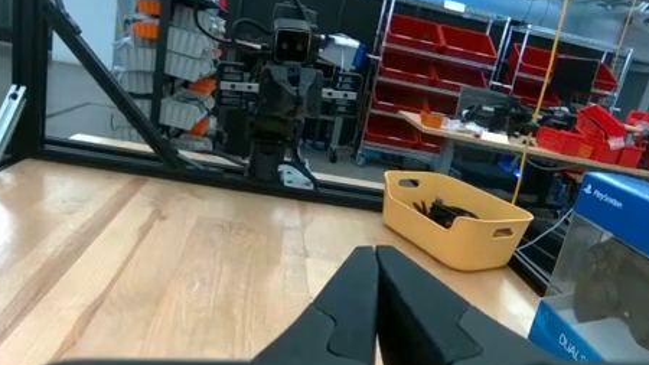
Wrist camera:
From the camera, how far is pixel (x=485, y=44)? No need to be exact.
437 cm
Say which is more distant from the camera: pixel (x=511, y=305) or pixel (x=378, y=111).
pixel (x=378, y=111)
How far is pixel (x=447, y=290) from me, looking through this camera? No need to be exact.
8 cm
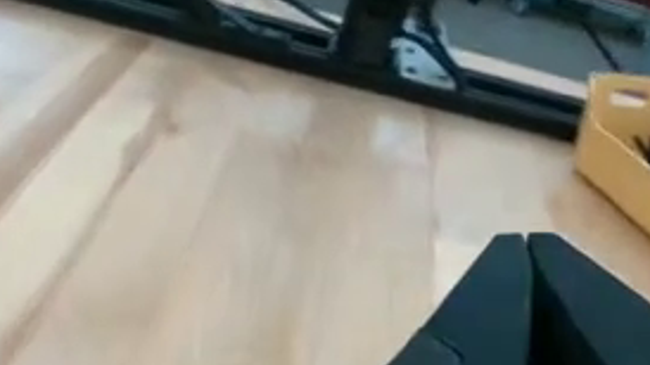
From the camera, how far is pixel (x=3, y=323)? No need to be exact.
35 cm
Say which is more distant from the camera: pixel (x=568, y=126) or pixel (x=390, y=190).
pixel (x=568, y=126)
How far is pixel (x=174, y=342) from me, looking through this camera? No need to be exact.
36 cm
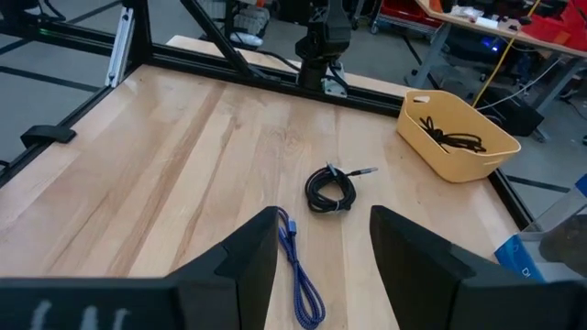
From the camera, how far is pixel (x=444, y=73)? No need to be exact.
322 cm
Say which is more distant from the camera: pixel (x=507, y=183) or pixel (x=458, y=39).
pixel (x=458, y=39)
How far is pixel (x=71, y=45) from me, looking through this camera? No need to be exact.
60 cm
